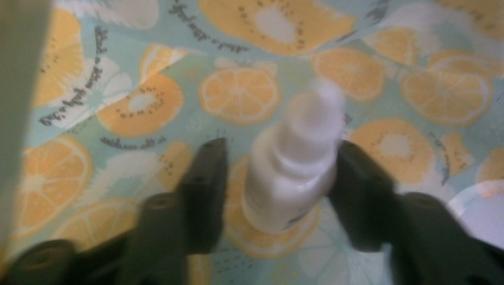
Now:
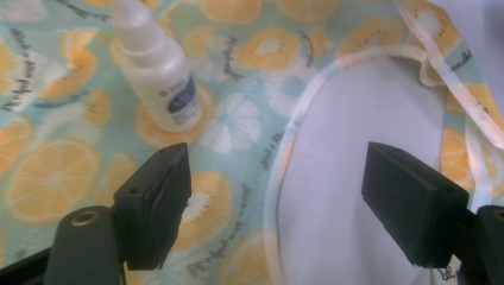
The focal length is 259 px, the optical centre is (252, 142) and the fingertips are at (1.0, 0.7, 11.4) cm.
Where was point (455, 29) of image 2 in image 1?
out of view
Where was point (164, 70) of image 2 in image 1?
[301, 186]
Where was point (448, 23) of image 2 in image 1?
out of view
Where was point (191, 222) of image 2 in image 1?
out of view
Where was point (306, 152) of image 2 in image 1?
out of view
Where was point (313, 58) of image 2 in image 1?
[449, 174]
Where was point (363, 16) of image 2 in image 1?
out of view
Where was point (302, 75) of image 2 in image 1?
[435, 195]
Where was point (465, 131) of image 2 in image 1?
out of view
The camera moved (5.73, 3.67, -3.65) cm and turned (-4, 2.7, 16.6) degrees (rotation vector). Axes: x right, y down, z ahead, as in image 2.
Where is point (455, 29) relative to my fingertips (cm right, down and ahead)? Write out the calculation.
Match in image 1: out of view, so can't triangulate
Estimated depth: about 15.6 cm
Right of the camera: about 12.4 cm
Down from the camera: about -6.9 cm
From the fingertips = (right, down, depth) - fingertips = (12.4, -6.9, 15.6) - (1.0, 0.7, 11.4) = (11.4, -7.6, 4.2) cm
Would the fingertips close on that exact spot? no
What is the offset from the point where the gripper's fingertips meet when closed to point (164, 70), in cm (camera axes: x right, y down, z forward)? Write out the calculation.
Match in image 1: (301, 186)
Lens distortion: small
Corrected for the turn = (301, 186) rotated by (4, -2.7, -16.6) degrees = (296, 154)
Parallax in x = 296 - 164 = 132 px
Pixels from centre = 296 - 252 = 44 px
Depth = (focal length * move right - pixels from centre * move ahead) / parallax = (259 * 5.73 - 44 * (-3.65)) / 132 = (1484.07 - (-160.6)) / 132 = 1644.67 / 132 = 12.5 cm
Right of the camera = (x - centre x) * depth / focal length = (164 - 252) * 12.5 / 259 = -4.2 cm
Down from the camera = (y - centre y) * depth / focal length = (70 - 142) * 12.5 / 259 = -3.5 cm
From the fingertips = (right, down, depth) - fingertips = (-4.2, -3.5, 12.5) - (1.0, 0.7, 11.4) = (-5.2, -4.2, 1.1) cm
Would the fingertips close on that exact spot? no
